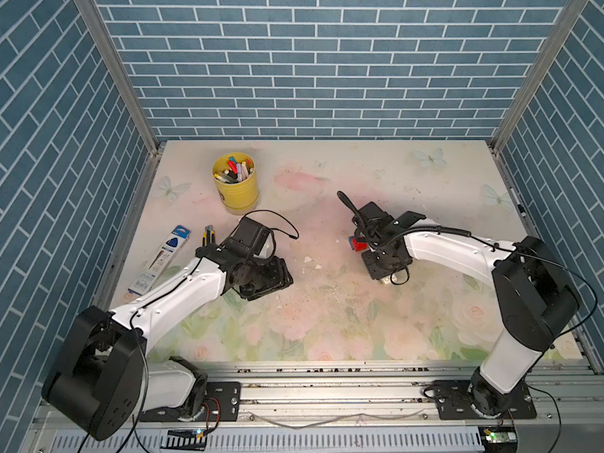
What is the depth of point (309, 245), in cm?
99.3
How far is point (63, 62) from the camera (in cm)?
82.4
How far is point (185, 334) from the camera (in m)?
0.84
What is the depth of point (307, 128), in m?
1.22
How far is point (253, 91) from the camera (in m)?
1.11
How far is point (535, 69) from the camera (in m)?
1.03
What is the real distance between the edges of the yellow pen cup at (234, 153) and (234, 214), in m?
0.17
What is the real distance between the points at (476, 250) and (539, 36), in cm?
75.0
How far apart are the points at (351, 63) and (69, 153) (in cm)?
74.8
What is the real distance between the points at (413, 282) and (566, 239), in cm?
42.6
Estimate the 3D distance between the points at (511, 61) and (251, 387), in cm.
108.0
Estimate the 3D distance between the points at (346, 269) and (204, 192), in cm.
48.7
